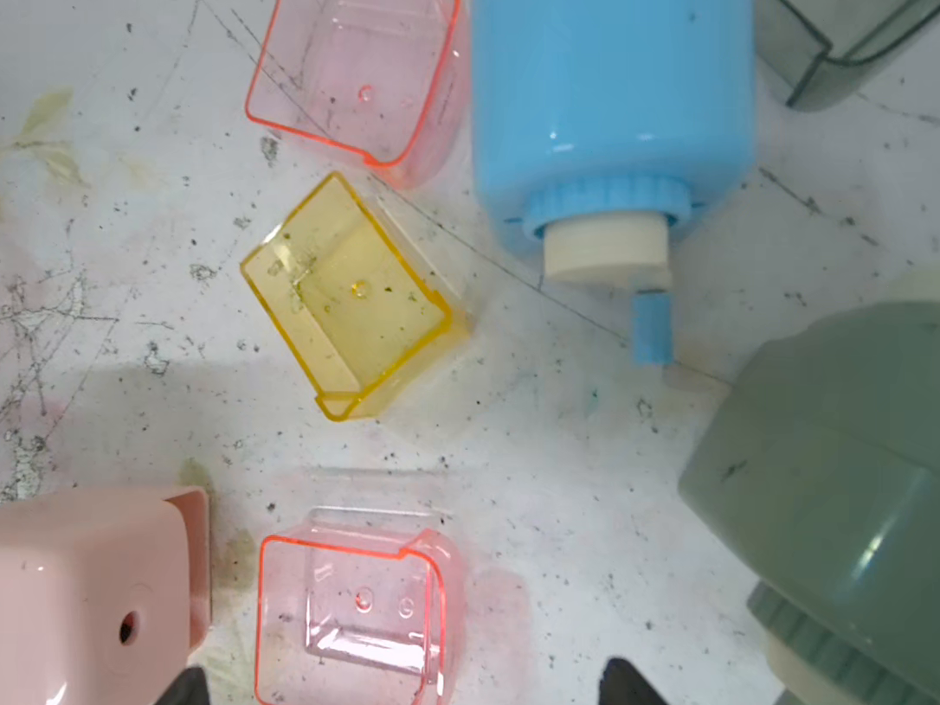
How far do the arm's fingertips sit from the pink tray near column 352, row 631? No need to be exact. about 12 cm
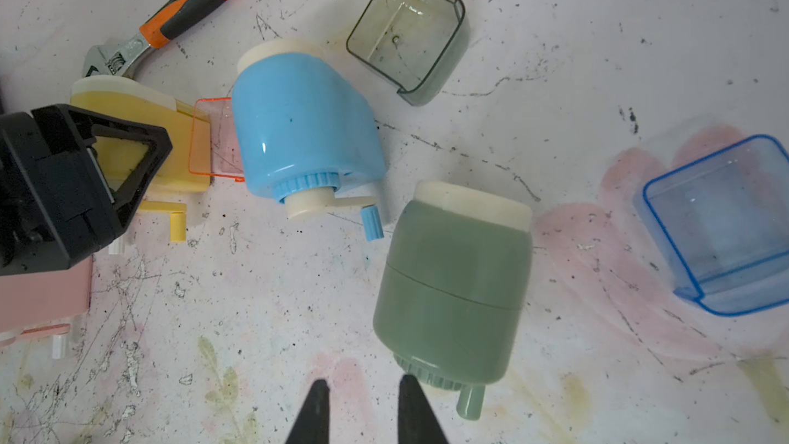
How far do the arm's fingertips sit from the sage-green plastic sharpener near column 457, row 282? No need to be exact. about 6 cm
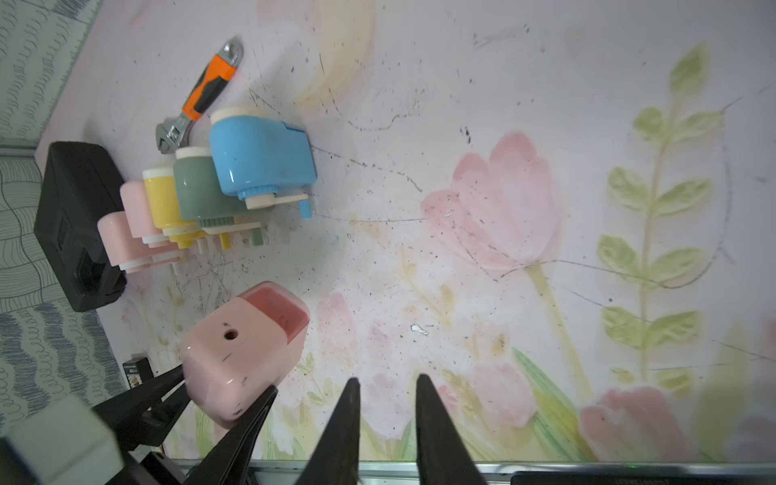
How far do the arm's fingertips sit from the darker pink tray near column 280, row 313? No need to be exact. about 15 cm
